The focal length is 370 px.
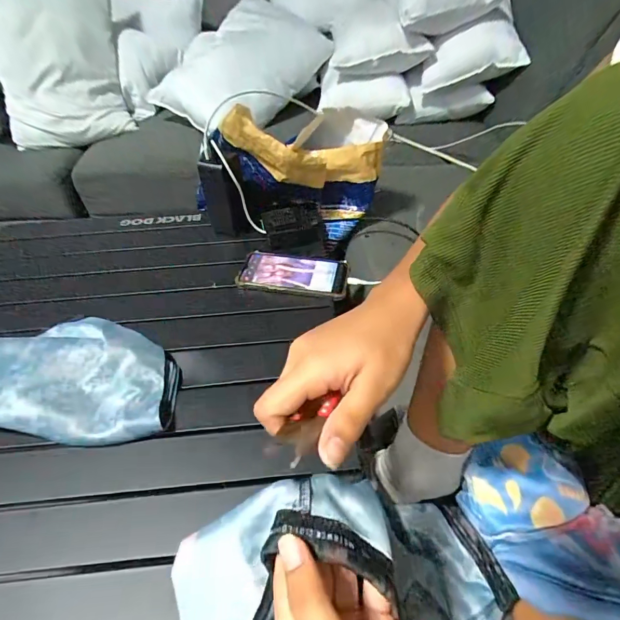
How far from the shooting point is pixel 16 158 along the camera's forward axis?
1.054m

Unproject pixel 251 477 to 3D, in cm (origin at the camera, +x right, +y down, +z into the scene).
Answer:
(-5.9, 16.9, 37.4)

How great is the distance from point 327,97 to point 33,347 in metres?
0.990

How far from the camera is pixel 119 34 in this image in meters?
1.056

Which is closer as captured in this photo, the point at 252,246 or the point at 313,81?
the point at 252,246

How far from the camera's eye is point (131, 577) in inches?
12.52

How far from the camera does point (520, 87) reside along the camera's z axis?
97.7 cm

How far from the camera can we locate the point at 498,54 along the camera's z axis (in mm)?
940

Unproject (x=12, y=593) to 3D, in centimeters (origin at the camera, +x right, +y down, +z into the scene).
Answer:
(-24.8, 23.6, 31.1)

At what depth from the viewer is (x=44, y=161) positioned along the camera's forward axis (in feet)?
3.482

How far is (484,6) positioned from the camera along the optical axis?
87.7 cm

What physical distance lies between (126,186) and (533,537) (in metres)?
1.101

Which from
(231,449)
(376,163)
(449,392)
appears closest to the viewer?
(449,392)

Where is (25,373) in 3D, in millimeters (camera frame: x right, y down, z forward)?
(-310, 69, 407)

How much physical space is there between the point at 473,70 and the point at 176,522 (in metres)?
1.173

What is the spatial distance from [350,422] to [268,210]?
57.0 centimetres

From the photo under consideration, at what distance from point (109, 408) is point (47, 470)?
7.9 centimetres

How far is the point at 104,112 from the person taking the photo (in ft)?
3.487

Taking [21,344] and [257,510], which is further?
[21,344]

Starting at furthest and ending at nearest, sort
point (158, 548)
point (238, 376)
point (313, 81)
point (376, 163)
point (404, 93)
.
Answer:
point (313, 81), point (404, 93), point (376, 163), point (238, 376), point (158, 548)

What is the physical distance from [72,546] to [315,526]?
0.896 feet

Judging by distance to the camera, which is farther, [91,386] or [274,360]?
[274,360]

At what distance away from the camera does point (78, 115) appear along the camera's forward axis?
3.370 feet
